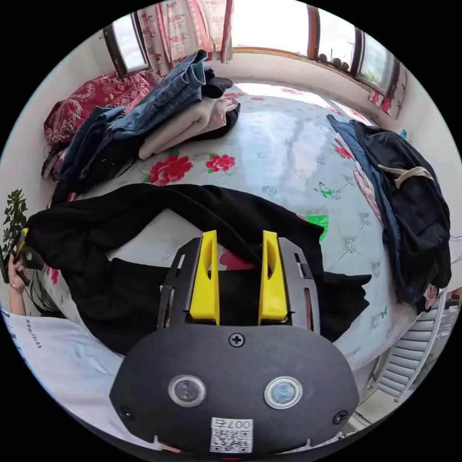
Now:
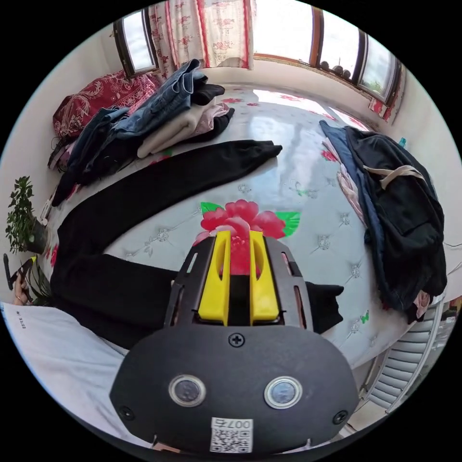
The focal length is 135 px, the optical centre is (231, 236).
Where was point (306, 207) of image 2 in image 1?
[331, 209]
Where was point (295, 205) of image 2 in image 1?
[322, 207]
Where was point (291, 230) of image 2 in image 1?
[323, 235]
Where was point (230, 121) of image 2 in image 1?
[239, 117]
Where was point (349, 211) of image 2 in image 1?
[368, 211]
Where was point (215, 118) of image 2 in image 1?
[227, 113]
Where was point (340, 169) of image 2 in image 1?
[356, 167]
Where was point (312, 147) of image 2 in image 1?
[326, 143]
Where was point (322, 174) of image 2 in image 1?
[340, 173]
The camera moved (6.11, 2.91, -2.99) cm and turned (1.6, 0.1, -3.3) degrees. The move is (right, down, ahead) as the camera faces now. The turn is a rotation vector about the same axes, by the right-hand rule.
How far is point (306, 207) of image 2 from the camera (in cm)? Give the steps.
Match in image 1: (331, 209)
Lens distortion: too large to triangulate
Depth: about 30.5 cm
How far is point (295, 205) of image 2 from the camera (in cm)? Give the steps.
Match in image 1: (322, 207)
Lens distortion: too large to triangulate
Depth: about 30.8 cm
